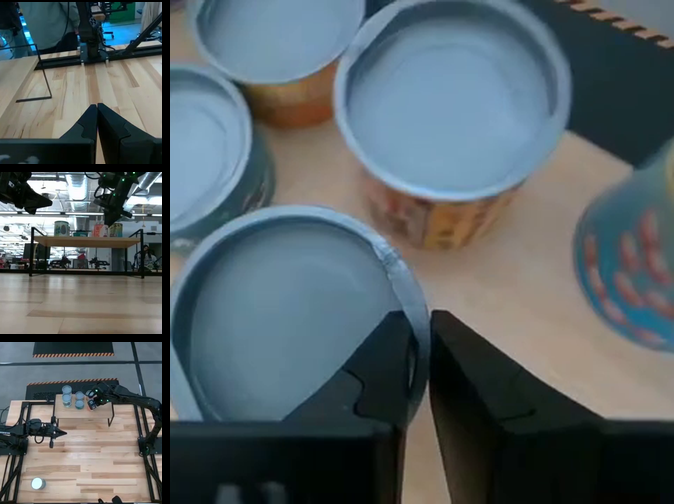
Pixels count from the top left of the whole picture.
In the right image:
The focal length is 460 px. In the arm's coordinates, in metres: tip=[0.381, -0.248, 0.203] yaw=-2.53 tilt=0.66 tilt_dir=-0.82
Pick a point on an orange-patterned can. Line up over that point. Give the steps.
Orange-patterned can: pixel (453, 103)
Spot straight below the gripper: (424, 354)
Offset right in the image ≈ 0.010 m
Offset up in the image ≈ 0.063 m
Image right, in the arm's axes = (cos(yaw), sin(yaw)) = (cos(-2.53), sin(-2.53)) = (-0.819, -0.574)
Image up, in the arm's axes = (-sin(yaw), cos(yaw)) = (0.574, -0.819)
Move = offset right × image right + offset up × image up = 0.010 × (-0.819, -0.574) + 0.063 × (0.574, -0.819) = (0.028, -0.057) m
Goal = tip + move = (0.381, -0.248) + (0.028, -0.057) = (0.409, -0.305) m
Distance to move = √(0.028² + (-0.057)²) = 0.064 m
Lined up before moving (within 0.02 m)? 0.064 ≥ 0.02, so no
